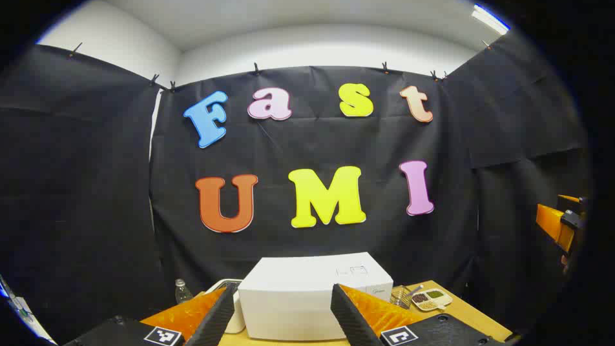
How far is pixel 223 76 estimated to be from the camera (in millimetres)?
1017

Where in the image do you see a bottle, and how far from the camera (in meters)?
(183,291), 0.432 meters

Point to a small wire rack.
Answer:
[401, 295]

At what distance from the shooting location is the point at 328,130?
3.125 ft

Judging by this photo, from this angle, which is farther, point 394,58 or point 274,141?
point 394,58

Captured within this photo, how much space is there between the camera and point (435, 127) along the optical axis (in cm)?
93.1

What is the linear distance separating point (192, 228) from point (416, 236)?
1.06m

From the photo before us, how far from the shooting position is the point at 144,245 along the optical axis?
67.6 centimetres

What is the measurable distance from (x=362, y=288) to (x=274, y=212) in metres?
0.56

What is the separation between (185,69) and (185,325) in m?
1.62

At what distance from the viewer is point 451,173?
880 millimetres

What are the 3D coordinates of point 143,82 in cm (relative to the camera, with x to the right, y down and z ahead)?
(-86.2, -61.1, 76.2)

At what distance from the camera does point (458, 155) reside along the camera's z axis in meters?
0.89

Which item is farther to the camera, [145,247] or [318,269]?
[145,247]

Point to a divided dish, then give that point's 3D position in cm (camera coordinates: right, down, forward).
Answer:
[431,297], at (49.1, 50.0, 53.2)

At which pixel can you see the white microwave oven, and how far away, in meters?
[314,304], 0.392 meters

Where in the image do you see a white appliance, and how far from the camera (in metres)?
(238,318), 0.414 metres

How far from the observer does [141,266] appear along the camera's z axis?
62.1 centimetres

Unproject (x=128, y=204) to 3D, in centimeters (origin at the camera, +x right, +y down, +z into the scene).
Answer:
(-79.1, 13.1, 65.0)

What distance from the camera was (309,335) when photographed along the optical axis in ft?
1.27

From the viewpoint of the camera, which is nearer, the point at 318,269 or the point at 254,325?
the point at 254,325

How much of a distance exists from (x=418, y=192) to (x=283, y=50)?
1.23 meters
